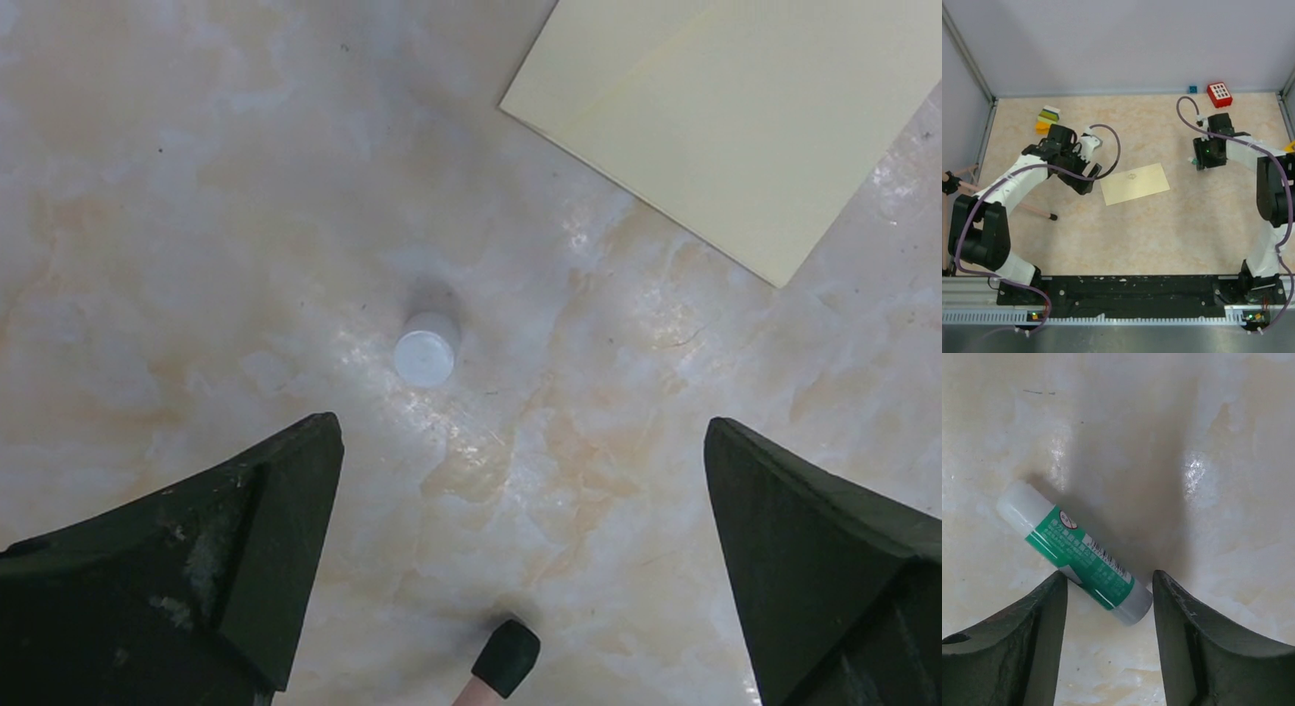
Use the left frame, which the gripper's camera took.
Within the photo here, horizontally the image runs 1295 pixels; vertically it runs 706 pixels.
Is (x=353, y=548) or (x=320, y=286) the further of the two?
(x=353, y=548)

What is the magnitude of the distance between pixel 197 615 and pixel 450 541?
0.540ft

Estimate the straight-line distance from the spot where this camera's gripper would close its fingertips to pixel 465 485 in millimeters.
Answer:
95

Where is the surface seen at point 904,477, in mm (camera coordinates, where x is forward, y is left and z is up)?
(227, -164, -47)

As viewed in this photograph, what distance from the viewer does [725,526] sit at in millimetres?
129

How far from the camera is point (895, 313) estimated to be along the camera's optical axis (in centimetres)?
20.6

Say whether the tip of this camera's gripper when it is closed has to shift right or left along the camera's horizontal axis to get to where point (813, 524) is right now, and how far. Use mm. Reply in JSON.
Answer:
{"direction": "right", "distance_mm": 39}

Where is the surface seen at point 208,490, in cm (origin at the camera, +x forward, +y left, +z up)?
(10.0, 4.0, -2.1)

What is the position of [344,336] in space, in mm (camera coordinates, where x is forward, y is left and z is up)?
(221, 43, 6)

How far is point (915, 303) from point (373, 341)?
0.610 ft

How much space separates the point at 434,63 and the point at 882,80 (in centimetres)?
13.5

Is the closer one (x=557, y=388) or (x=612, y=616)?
(x=557, y=388)

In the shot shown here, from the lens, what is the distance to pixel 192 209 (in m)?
0.21

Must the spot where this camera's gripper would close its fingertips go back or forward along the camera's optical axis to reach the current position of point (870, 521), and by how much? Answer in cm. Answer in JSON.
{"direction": "back", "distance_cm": 6.8}

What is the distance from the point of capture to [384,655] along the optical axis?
267mm

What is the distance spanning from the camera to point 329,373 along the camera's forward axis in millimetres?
226

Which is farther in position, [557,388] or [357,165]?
[557,388]

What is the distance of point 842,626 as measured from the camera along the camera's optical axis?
0.08 m

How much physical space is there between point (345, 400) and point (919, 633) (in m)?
0.19

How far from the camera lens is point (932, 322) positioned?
207 millimetres

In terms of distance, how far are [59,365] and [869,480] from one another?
0.972 feet

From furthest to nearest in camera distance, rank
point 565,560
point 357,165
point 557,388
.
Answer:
point 565,560, point 557,388, point 357,165

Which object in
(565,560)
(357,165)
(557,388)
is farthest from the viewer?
(565,560)

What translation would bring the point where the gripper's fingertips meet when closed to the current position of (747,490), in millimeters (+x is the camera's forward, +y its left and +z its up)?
(-32, -41, -7)

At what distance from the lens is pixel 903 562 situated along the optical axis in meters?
0.07

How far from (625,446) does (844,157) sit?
4.71 inches

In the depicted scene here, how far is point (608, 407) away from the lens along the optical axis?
8.82 inches
